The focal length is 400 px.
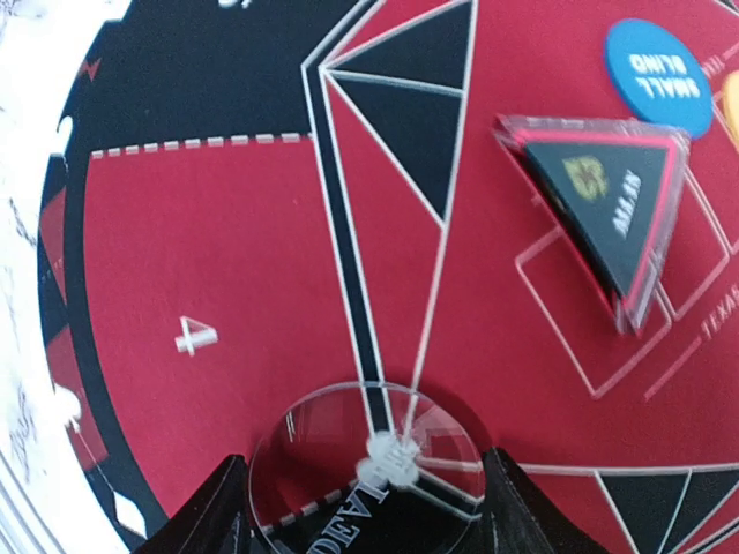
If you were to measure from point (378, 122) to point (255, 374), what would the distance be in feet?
0.248

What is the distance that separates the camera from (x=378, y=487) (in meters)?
0.093

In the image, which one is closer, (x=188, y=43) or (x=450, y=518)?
(x=450, y=518)

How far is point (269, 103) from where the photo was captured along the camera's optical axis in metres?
0.107

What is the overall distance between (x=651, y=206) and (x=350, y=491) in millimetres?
117

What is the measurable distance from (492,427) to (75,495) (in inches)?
5.62

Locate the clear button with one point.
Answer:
[367, 451]

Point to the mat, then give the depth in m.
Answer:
[209,231], 0.105 m

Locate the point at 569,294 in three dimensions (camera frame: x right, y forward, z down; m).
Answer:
(0.057, 0.098, 0.006)

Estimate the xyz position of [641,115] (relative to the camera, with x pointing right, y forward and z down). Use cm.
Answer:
(9.1, 9.9, -5.1)

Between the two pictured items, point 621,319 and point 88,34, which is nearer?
point 621,319

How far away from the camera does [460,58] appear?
0.345 ft

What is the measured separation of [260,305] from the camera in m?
0.102

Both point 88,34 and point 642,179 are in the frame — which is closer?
point 642,179

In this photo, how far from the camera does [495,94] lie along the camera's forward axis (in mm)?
104

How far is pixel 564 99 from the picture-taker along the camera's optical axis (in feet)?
0.336

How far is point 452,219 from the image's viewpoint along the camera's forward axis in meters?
0.101

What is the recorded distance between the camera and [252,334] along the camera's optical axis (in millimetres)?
102

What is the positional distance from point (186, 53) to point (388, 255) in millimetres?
96
